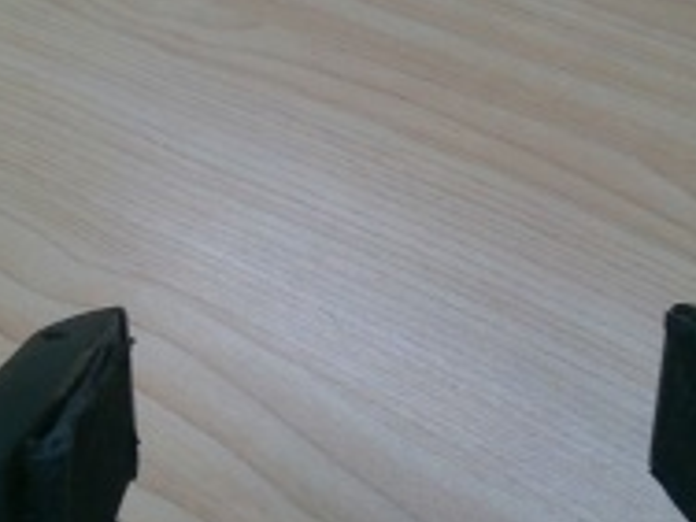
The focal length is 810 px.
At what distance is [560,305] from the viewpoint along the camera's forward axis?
7.52 inches

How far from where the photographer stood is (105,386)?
8.6cm

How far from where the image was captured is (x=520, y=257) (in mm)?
200

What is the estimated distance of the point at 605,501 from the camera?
16.3 cm

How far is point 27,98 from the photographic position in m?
0.254

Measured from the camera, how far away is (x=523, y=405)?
0.177m

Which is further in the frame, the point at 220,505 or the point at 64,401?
the point at 220,505

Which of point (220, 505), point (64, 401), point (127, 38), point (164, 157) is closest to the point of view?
point (64, 401)

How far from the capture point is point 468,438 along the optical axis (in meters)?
0.174

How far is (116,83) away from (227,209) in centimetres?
6.8

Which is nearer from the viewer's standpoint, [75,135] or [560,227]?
[560,227]

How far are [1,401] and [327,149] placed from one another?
161 mm

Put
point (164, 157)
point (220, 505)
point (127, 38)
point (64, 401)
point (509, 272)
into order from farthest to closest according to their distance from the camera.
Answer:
point (127, 38), point (164, 157), point (509, 272), point (220, 505), point (64, 401)

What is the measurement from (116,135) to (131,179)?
0.065 feet

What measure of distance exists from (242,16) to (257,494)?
0.162 metres

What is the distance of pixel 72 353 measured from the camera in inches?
3.37

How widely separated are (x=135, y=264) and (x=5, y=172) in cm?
5.8

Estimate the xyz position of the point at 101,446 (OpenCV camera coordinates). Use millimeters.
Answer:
(-26, 20, 84)

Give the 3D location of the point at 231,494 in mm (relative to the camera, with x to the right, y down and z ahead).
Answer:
(-25, 51, 171)

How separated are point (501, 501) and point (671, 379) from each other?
7.7 centimetres

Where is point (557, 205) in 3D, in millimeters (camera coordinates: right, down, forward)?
(53, -14, 209)

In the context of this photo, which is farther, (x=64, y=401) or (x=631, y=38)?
(x=631, y=38)

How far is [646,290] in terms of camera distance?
7.54 inches
